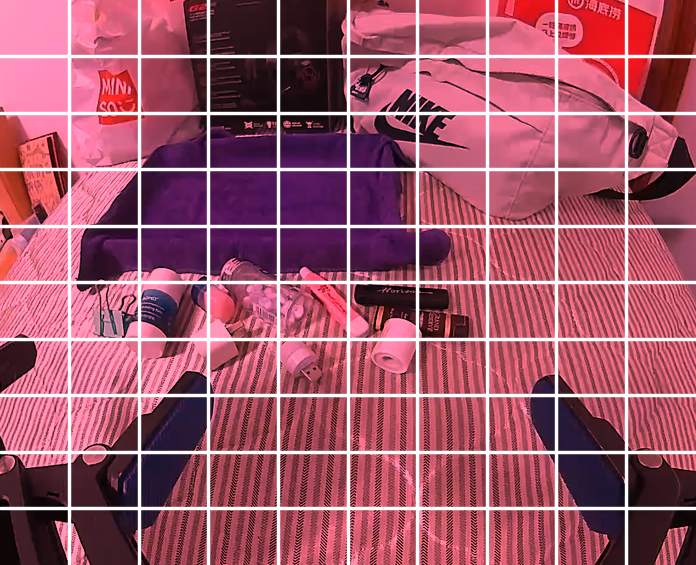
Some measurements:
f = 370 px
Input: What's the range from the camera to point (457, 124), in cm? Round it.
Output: 36 centimetres
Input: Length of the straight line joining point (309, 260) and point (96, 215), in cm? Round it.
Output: 34 centimetres
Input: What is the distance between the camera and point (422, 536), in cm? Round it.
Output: 20 centimetres
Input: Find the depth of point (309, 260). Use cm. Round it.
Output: 33 centimetres
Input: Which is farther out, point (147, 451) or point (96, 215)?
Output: point (96, 215)
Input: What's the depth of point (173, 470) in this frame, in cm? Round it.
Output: 8 centimetres
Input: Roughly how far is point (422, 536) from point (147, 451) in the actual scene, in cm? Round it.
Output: 20 centimetres
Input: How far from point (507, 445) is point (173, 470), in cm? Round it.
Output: 23 centimetres
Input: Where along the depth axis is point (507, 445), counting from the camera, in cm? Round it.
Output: 23 centimetres
